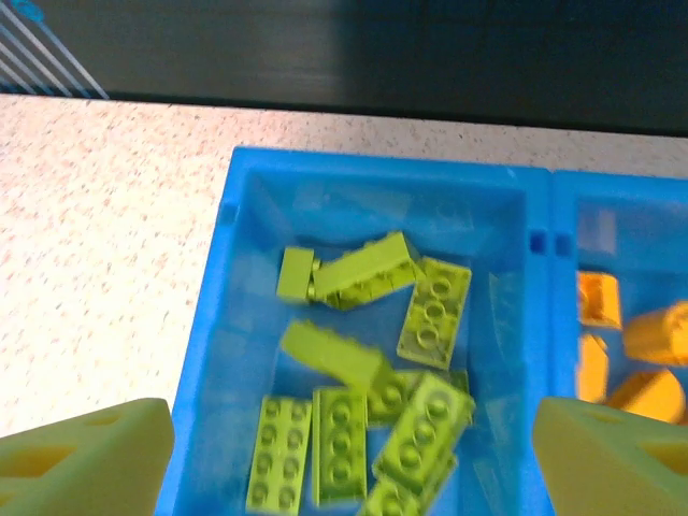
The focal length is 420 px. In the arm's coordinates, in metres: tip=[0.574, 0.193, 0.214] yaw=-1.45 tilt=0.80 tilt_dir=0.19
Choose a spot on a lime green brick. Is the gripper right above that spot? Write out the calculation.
Lime green brick: at (438, 298)
Spot straight below the gripper: (371, 413)
Error right in the picture ≈ 0.044 m
Error up in the picture ≈ 0.068 m
Picture right, in the arm's axes = (cos(yaw), sin(yaw)) = (cos(-1.45), sin(-1.45)) = (0.121, -0.993)
Picture up, in the arm's axes = (-sin(yaw), cos(yaw)) = (0.993, 0.121)
Move = error right × picture right + error up × picture up = 0.044 × (0.121, -0.993) + 0.068 × (0.993, 0.121) = (0.073, -0.035) m
Goal = tip + move = (0.574, 0.193) + (0.073, -0.035) = (0.647, 0.158) m
Distance to move = √(0.073² + (-0.035)²) = 0.081 m
Lined up (within 0.02 m)? 0.081 ≥ 0.02, so no
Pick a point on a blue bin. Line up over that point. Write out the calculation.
Blue bin: at (478, 217)
Spot straight below the gripper: (371, 413)
Error right in the picture ≈ 0.061 m
Error up in the picture ≈ 0.097 m
Picture right, in the arm's axes = (cos(yaw), sin(yaw)) = (cos(-1.45), sin(-1.45)) = (0.121, -0.993)
Picture up, in the arm's axes = (-sin(yaw), cos(yaw)) = (0.993, 0.121)
Move = error right × picture right + error up × picture up = 0.061 × (0.121, -0.993) + 0.097 × (0.993, 0.121) = (0.104, -0.049) m
Goal = tip + move = (0.574, 0.193) + (0.104, -0.049) = (0.678, 0.144) m
Distance to move = √(0.104² + (-0.049)²) = 0.115 m
Lined up before moving (within 0.02 m)? 0.115 ≥ 0.02, so no
